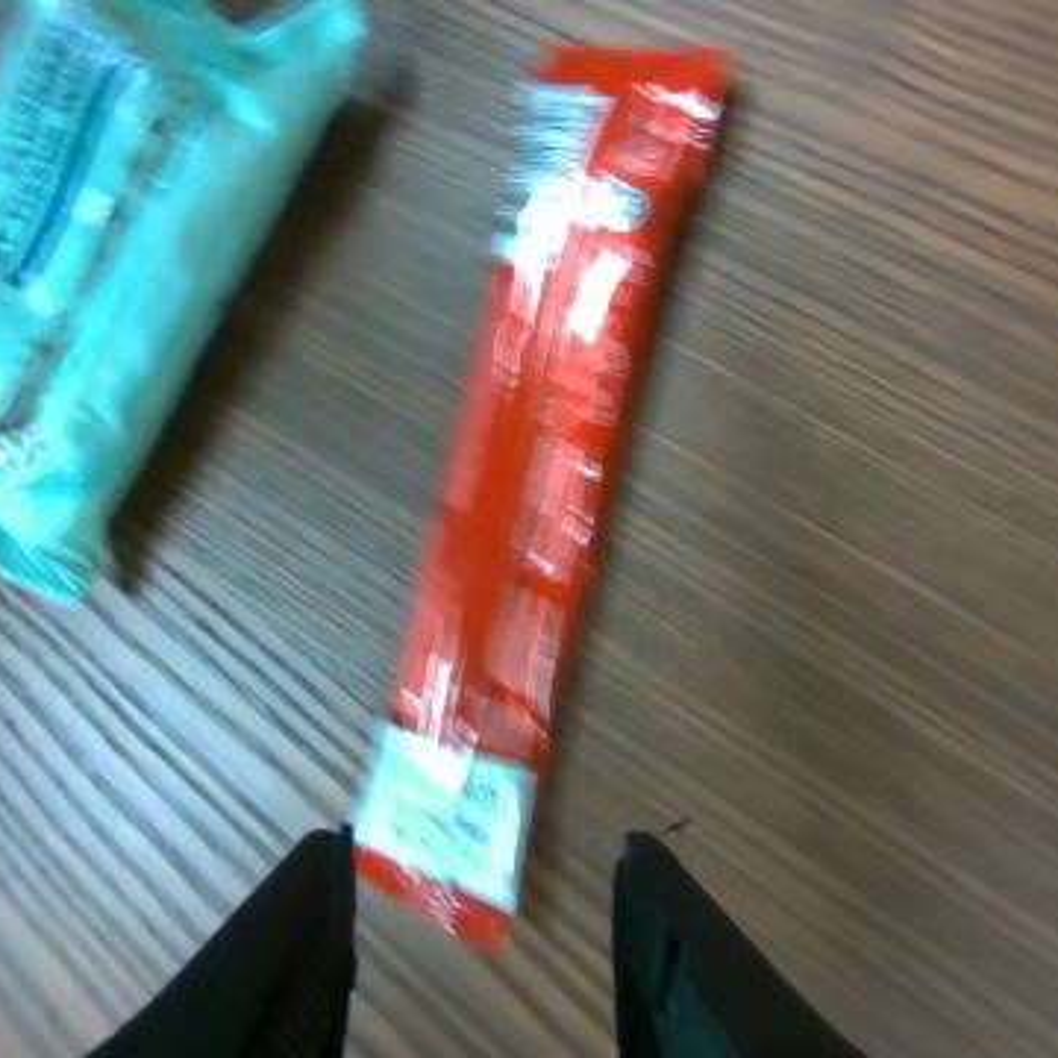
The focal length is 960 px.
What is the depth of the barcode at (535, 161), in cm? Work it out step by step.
Real span ≈ 3.0 cm
Endpoints: (494, 249), (570, 90)
Apparent span = √((570 − 494)² + (249 − 90)²) = 176 px
Depth = focal length × real span / apparent span = 960 × 3.0 / 176 = 16.4 cm
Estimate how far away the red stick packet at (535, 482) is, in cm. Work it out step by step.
Real span ≈ 2.7 cm
Endpoints: (450, 462), (604, 499)
Apparent span = √((604 − 450)² + (499 − 462)²) = 158 px
Depth = focal length × real span / apparent span = 960 × 2.7 / 158 = 16.4 cm
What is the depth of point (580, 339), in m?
0.157
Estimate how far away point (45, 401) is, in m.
0.176
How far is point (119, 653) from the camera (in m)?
0.201
